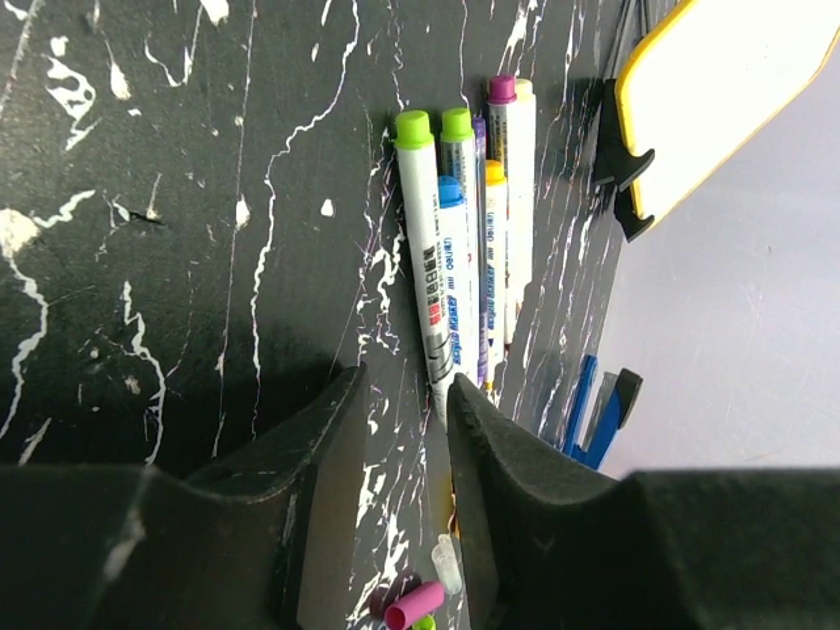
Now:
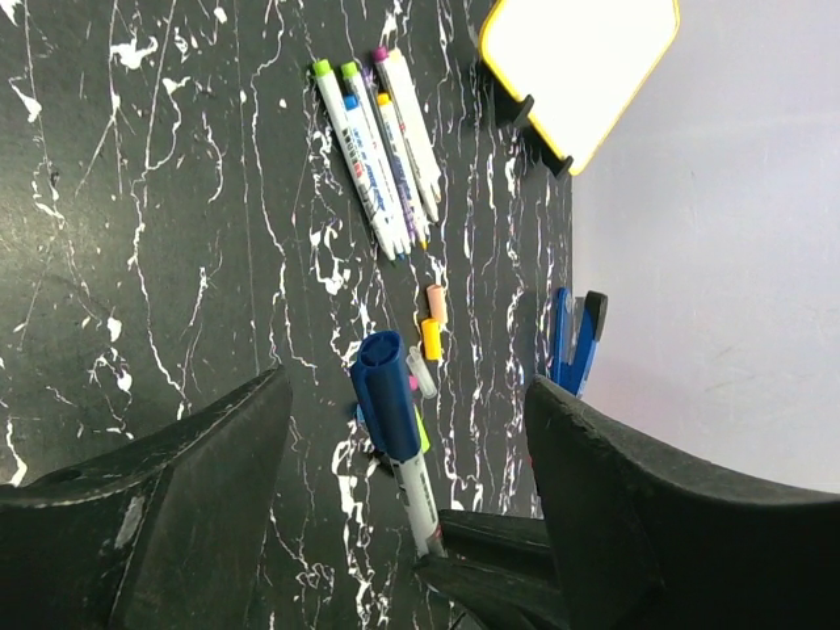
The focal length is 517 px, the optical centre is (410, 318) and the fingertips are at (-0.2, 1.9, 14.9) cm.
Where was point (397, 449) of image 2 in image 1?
out of view
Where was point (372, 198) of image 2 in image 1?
[447, 352]
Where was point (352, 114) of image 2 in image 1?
[447, 214]
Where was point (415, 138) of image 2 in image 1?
[517, 226]
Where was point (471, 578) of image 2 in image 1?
out of view
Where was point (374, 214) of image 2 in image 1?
[444, 376]
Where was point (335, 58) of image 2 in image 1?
[433, 97]
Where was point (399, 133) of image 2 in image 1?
[504, 226]
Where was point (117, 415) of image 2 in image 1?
out of view
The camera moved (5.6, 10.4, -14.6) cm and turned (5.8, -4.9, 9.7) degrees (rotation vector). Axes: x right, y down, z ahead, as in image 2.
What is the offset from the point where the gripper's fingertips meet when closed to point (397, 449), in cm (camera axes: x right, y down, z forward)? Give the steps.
In image 1: out of view, so can't triangulate
Depth by eye ≈ 14.5 cm
Right of the camera = (x − centre x) × depth / focal length = (397 − 410) × 14.5 / 517 = -0.4 cm
Down from the camera = (y − centre y) × depth / focal length = (449 − 318) × 14.5 / 517 = 3.7 cm
Offset = (right, down, depth) − fingertips = (-0.4, 3.7, 14.5) − (-0.2, 1.9, 14.9) = (-0.2, 1.8, -0.4) cm
Between the fingers? yes
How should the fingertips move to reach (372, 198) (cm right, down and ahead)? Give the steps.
In image 1: (447, 352)
Lens distortion: small
Corrected for the turn = (447, 352) rotated by (-5.8, 4.9, -9.7) degrees = (502, 395)
Disparity in y = 395 − 198 = 197 px
Pixels from centre = 395 − 318 = 77 px
Depth = (focal length × move down − pixels from centre × move ahead) / disparity = (517 × 10.4 − 77 × (-14.6)) / 197 = (5376.8 − (-1124.2)) / 197 = 6501 / 197 = 33.0 cm
Right of the camera = (x − centre x) × depth / focal length = (372 − 410) × 33.0 / 517 = -2.4 cm
Down from the camera = (y − centre y) × depth / focal length = (198 − 318) × 33.0 / 517 = -7.7 cm
Offset = (right, down, depth) − fingertips = (-2.4, -7.7, 33.0) − (-0.2, 1.9, 14.9) = (-2.2, -9.6, 18.1) cm
Between the fingers? no
